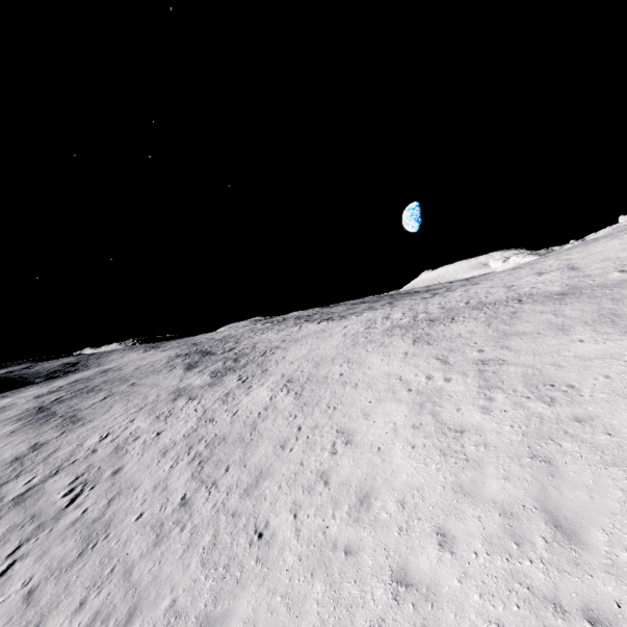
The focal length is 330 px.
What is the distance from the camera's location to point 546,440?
7.53 m

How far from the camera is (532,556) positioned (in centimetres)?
546

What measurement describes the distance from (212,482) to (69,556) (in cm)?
464

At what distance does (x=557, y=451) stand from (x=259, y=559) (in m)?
7.11

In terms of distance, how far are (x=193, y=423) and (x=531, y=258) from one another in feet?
205

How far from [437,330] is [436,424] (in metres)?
9.60

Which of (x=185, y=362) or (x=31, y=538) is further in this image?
(x=185, y=362)

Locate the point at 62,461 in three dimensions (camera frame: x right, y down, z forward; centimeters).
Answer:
(-1407, 833, 1893)

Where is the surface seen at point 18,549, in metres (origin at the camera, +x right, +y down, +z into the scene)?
(-10.45, 8.38, 11.99)

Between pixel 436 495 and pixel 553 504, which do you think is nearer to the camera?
pixel 553 504

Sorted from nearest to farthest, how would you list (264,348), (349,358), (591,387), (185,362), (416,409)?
(591,387) → (416,409) → (349,358) → (264,348) → (185,362)

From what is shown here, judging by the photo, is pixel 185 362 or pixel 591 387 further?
pixel 185 362

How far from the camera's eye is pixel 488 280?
1144 inches

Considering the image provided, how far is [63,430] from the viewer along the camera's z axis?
24595mm

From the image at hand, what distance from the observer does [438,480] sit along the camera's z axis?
7.82 meters

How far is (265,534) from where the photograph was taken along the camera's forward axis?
8.55 meters

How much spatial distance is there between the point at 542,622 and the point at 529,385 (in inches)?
248

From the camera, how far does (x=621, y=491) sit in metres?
5.76

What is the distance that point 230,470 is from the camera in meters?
12.3

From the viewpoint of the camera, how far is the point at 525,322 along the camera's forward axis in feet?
45.9

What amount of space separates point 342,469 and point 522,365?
6.73 metres

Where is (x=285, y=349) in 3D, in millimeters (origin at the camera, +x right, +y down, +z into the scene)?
(-2583, 3424, 30812)

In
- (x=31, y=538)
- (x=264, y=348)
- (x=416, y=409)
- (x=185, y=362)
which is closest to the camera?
(x=416, y=409)
